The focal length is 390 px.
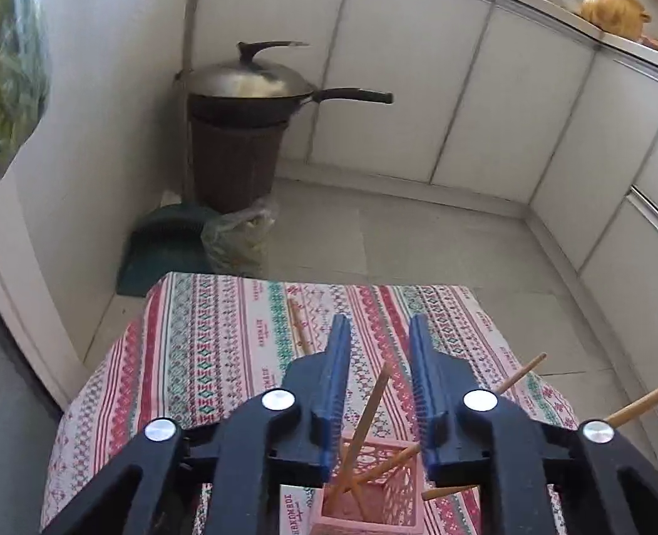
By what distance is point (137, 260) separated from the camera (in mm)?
802

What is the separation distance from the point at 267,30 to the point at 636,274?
3.774 ft

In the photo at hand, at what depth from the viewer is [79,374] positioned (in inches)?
15.67

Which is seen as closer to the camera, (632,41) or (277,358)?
(277,358)

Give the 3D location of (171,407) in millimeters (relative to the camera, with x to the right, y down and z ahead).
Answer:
(-166, 145, 359)

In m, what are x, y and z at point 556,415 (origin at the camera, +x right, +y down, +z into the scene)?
(0.286, 0.201, 0.411)

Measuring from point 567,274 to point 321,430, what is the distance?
47.69 inches

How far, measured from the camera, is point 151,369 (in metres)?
0.390

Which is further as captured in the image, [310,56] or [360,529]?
[310,56]

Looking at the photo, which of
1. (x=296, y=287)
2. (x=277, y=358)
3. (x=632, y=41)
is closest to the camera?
(x=277, y=358)

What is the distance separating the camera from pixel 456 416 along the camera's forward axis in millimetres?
76

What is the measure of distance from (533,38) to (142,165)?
1110 mm

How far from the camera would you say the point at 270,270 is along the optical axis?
36.12 inches

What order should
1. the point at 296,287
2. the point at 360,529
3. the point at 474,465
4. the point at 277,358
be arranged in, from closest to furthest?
the point at 474,465 → the point at 360,529 → the point at 277,358 → the point at 296,287

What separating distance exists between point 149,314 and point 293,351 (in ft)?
0.616

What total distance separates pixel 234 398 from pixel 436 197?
105.3cm

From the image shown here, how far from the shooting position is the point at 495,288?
1010 millimetres

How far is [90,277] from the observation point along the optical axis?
0.630 m

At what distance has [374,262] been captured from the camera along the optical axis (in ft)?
3.295

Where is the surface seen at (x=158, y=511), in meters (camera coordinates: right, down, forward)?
(-0.031, 0.043, 0.053)

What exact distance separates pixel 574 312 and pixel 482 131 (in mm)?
626

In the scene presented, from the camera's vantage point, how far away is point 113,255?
2.389 feet

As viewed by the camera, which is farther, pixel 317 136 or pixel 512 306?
pixel 317 136
